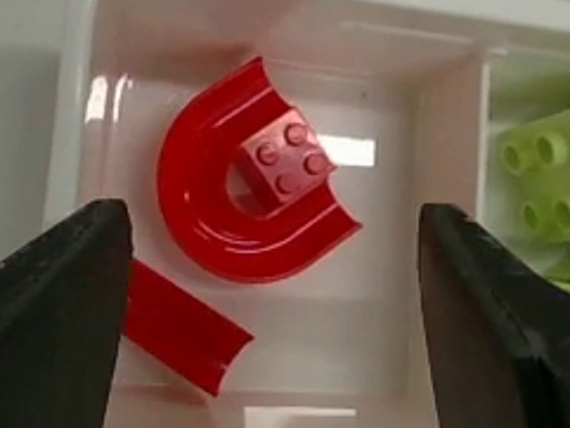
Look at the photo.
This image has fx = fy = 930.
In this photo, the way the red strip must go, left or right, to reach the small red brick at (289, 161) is right.
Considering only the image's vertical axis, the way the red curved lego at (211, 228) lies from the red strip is up.
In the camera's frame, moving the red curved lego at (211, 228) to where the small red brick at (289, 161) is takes 1.7 centimetres to the right, 1.5 centimetres up and 0.4 centimetres forward.
